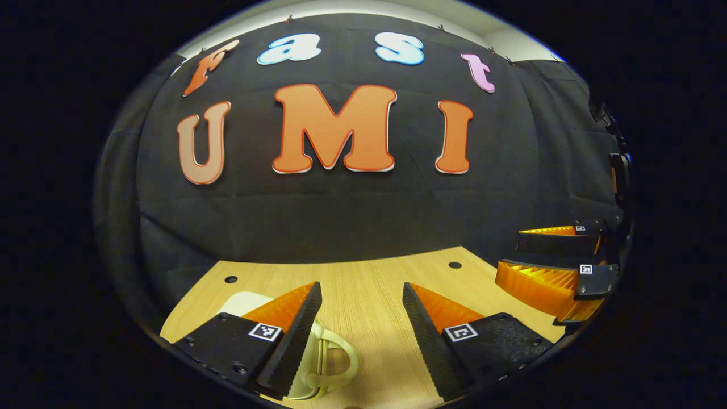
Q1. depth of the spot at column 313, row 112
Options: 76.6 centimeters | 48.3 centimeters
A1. 48.3 centimeters

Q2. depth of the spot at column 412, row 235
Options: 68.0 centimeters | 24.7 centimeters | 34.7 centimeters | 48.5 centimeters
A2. 68.0 centimeters

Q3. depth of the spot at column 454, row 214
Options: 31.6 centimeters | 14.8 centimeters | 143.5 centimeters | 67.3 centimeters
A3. 67.3 centimeters

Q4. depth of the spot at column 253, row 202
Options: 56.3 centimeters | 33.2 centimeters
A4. 56.3 centimeters

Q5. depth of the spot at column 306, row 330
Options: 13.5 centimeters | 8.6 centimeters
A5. 8.6 centimeters

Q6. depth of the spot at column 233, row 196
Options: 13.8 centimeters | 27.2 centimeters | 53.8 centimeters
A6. 53.8 centimeters

